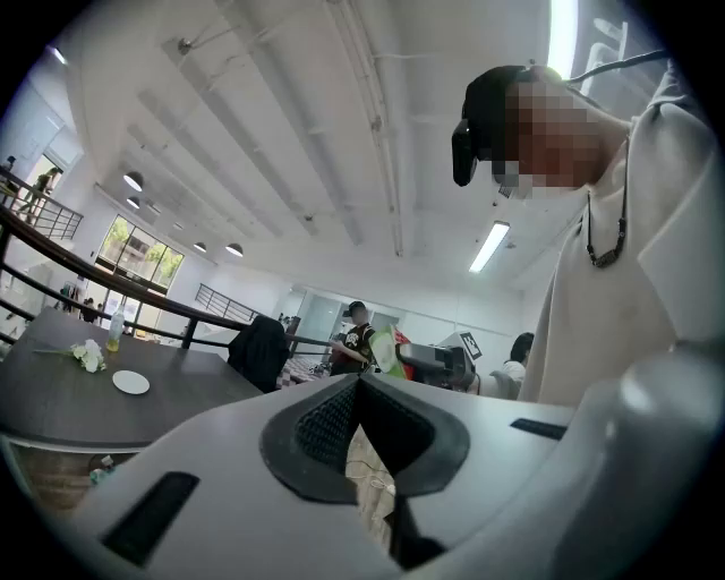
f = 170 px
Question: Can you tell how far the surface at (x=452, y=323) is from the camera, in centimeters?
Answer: 305.6 centimeters.

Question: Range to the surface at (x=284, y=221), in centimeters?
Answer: 428.9 centimeters from the camera.

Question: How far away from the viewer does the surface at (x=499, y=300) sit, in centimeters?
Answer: Close to 288.3 centimeters.

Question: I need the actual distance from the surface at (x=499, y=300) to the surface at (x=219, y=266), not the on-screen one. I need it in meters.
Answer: Around 9.001 meters.

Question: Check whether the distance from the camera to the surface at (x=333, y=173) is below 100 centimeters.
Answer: No.

